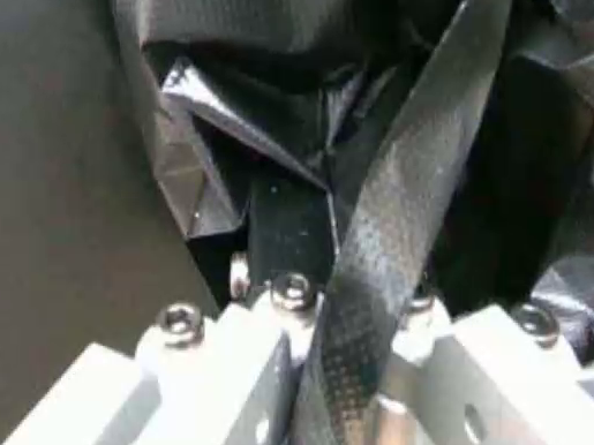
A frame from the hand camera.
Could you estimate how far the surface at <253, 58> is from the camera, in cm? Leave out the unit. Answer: 10
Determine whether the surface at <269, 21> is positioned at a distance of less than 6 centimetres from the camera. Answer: No
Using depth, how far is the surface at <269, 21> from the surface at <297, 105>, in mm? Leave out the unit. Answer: 14
